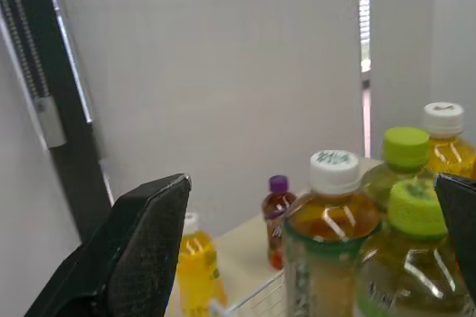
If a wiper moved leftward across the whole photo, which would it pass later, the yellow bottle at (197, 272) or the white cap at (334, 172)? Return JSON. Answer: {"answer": "the yellow bottle"}
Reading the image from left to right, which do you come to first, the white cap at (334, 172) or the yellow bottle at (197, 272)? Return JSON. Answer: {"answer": "the yellow bottle"}
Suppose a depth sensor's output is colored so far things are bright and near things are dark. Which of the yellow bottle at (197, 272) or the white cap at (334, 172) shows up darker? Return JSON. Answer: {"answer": "the white cap"}
